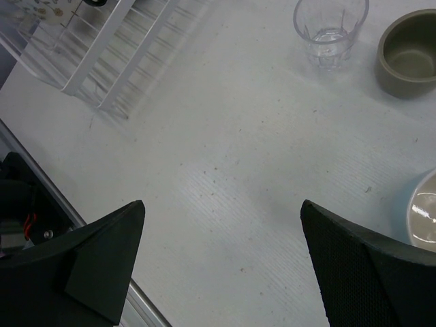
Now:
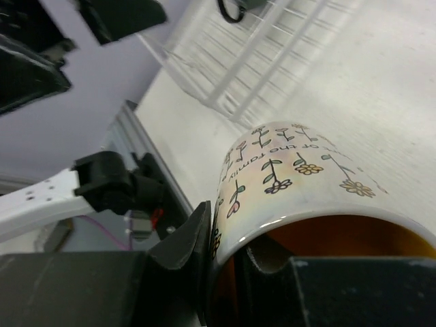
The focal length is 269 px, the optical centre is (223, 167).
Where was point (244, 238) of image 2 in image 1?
moved
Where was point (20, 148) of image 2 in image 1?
out of view
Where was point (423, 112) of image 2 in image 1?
[266, 91]
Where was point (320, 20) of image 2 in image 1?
[181, 9]
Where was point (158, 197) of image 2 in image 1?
[29, 200]
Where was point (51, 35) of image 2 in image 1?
out of view
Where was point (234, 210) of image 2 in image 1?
moved
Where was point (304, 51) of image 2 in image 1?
[170, 38]
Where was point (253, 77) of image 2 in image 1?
[124, 64]
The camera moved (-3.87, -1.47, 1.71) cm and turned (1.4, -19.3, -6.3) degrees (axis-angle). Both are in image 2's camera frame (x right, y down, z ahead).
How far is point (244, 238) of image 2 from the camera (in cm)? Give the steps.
In image 1: it moved, so can't triangulate
Depth by eye ≈ 8.3 cm
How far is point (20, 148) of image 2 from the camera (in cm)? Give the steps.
In image 1: out of view, so can't triangulate
Depth by eye ≈ 61.0 cm
